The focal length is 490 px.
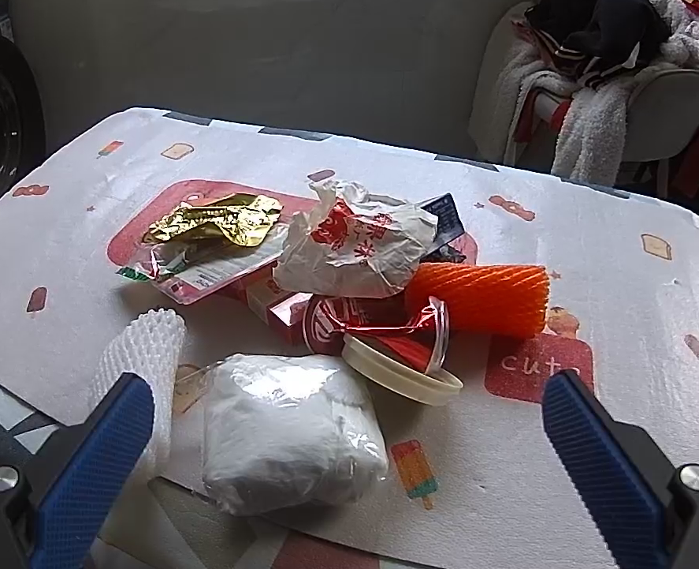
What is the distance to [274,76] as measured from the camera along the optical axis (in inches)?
48.76

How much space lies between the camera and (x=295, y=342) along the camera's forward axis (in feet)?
1.278

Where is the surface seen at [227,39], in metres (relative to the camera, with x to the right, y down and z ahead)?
(-0.327, -0.644, 1.140)

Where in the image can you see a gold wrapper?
[214, 221]

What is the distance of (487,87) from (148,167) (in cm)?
97.4

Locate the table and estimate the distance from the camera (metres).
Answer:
(664, 290), 0.439 metres

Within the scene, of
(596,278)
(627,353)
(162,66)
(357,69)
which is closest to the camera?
(627,353)

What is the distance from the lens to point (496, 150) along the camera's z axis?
1.243 m

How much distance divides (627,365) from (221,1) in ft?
3.930

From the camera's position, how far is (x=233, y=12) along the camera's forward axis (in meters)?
1.091

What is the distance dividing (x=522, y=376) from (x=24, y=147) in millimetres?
1238

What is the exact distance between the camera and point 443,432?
1.084 feet

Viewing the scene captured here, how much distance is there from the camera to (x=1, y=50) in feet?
2.747

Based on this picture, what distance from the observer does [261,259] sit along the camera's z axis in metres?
0.408

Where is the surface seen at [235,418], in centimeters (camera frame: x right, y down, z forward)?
(-6.6, 7.9, 27.0)

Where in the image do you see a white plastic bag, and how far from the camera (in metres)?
(289,432), 0.264 metres

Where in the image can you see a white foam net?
[135, 360]

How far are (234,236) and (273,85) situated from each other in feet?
3.170

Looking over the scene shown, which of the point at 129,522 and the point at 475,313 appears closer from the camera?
the point at 129,522

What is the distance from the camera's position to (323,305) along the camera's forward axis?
0.343 metres

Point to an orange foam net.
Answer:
(479, 296)

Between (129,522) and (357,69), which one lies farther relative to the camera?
(357,69)
